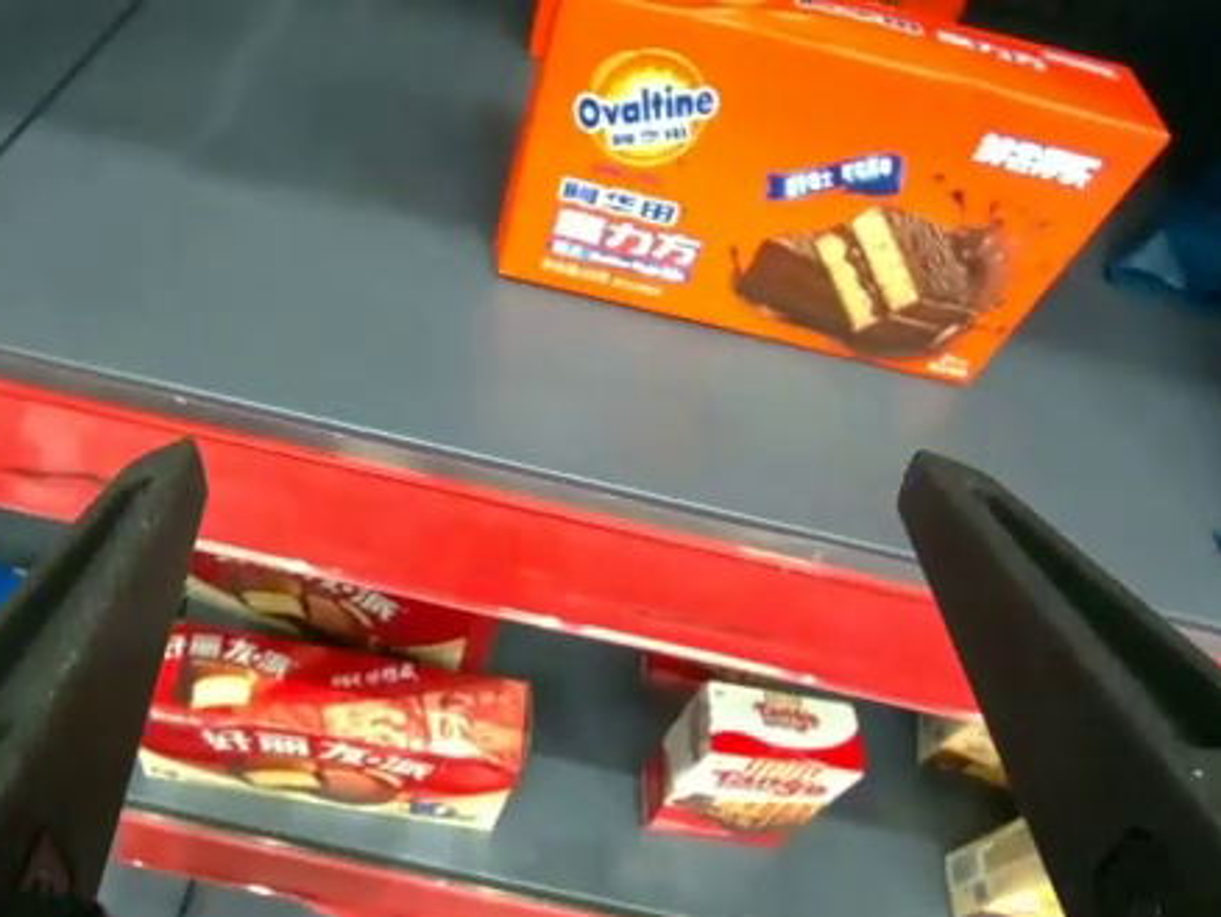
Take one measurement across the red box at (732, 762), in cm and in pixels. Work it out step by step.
Physical size ≈ 12.6 cm
Edge pixels: (656, 752), (860, 780)
Apparent size = √((860 − 656)² + (780 − 752)²) = 206 px
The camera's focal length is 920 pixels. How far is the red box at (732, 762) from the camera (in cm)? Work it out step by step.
Depth = focal length × physical size ÷ apparent size = 920 × 12.6 ÷ 206 = 56.3 cm
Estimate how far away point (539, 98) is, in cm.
26.2
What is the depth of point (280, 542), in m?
0.272
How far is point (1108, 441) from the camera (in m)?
0.320
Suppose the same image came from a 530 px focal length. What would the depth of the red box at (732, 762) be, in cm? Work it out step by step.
Depth = focal length × physical size ÷ apparent size = 530 × 12.6 ÷ 206 = 32.4 cm
